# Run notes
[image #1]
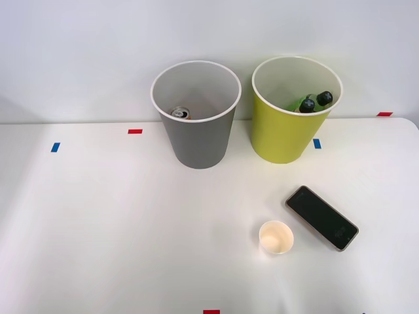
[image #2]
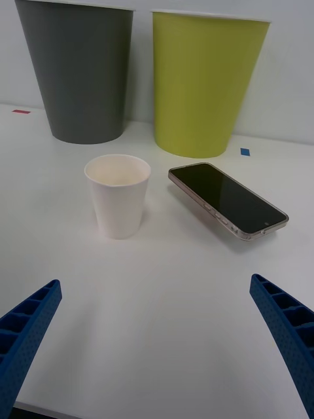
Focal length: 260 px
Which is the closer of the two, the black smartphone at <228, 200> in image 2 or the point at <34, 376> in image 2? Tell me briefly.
The point at <34, 376> in image 2, I think.

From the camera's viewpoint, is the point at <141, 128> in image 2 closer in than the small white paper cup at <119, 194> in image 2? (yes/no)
no

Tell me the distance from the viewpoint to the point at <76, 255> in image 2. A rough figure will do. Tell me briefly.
Close to 284 millimeters.

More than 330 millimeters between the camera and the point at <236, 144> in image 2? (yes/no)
yes

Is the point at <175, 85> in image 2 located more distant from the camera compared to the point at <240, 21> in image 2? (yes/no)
yes

